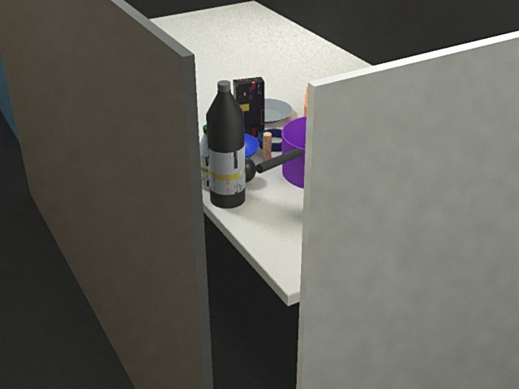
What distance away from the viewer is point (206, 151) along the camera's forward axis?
1.705 metres

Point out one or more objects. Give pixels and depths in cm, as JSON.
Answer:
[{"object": "bottle", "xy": [225, 149], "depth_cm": 161.4}, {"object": "box", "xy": [250, 103], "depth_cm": 194.8}]

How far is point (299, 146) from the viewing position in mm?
1902

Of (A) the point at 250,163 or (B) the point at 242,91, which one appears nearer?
(A) the point at 250,163

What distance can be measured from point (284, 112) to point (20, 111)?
1.076 meters

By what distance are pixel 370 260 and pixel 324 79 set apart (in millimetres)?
424

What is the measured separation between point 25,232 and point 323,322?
1.716 meters

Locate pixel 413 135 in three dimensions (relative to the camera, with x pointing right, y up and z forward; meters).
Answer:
(0.279, 0.107, 1.273)

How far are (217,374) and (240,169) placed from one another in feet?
2.544

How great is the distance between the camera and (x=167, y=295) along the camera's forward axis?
1481 mm

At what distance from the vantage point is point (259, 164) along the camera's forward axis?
1593 millimetres

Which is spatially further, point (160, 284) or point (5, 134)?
point (5, 134)

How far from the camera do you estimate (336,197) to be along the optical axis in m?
1.249

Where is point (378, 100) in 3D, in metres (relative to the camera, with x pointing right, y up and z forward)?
(0.201, 0.159, 1.187)

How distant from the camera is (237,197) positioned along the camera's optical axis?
5.558 feet

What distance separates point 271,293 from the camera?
2450mm

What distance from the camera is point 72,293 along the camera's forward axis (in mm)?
2453
